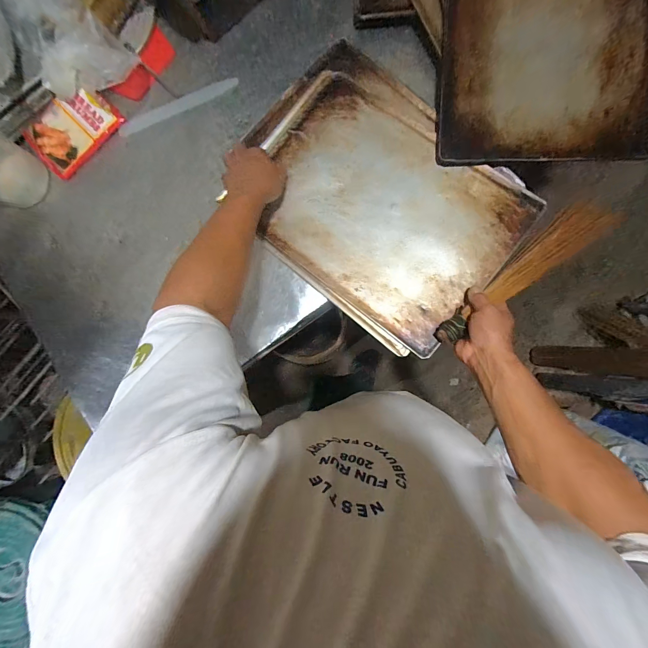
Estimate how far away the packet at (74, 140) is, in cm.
60.6
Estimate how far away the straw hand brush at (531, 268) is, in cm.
48.1
